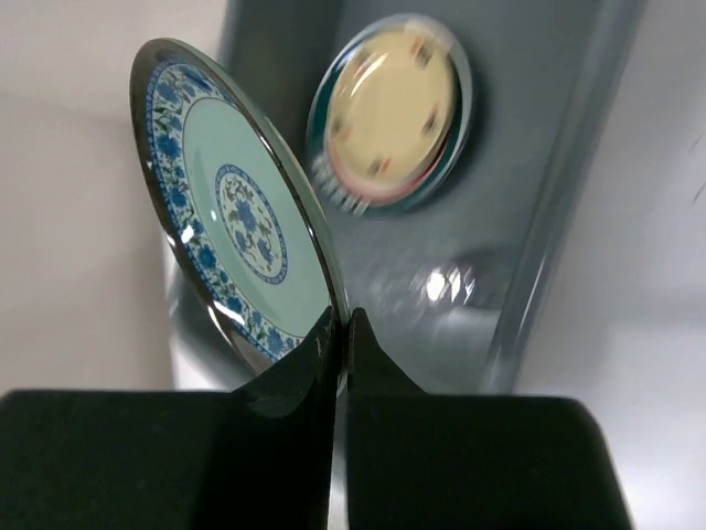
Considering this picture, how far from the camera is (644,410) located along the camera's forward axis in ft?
1.071

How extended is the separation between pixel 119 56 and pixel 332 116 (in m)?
0.388

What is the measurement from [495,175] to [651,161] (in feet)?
0.400

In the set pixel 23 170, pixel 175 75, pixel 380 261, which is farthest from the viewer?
pixel 23 170

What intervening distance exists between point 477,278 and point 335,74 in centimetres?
27.1

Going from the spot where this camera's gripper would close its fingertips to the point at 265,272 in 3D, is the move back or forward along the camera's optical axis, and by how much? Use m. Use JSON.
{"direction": "forward", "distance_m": 0.042}

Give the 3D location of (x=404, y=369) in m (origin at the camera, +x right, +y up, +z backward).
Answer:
(0.044, -0.113, -0.456)

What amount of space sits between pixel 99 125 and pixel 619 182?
844mm

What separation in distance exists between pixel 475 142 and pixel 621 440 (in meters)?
0.281

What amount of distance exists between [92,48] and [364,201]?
0.477 metres

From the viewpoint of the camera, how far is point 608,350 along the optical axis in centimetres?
34.2

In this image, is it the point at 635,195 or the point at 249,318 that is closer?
the point at 249,318

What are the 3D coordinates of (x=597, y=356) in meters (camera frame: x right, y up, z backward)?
(0.189, -0.076, -0.347)

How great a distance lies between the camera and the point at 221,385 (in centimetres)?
41.1

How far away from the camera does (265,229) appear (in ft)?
0.570

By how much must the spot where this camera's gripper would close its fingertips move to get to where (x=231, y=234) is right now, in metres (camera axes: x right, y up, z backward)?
(-0.054, 0.031, -0.048)

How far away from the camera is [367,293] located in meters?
0.487

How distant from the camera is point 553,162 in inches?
14.53

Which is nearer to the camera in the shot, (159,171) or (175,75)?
(175,75)

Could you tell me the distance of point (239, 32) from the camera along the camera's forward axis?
425 millimetres

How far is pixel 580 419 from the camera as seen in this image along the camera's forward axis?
0.110 ft

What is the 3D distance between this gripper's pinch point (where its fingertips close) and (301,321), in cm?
3.9

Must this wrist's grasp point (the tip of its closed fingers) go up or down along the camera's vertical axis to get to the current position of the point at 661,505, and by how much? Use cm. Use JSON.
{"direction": "down", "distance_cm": 16.2}

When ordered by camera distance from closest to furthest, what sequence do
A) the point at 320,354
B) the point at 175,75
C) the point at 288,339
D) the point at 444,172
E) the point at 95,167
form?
the point at 320,354
the point at 175,75
the point at 288,339
the point at 444,172
the point at 95,167

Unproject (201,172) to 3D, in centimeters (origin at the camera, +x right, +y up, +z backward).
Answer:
(-6.9, 3.8, -18.5)

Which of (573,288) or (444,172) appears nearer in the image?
(573,288)

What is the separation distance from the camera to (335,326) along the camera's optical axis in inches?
4.92
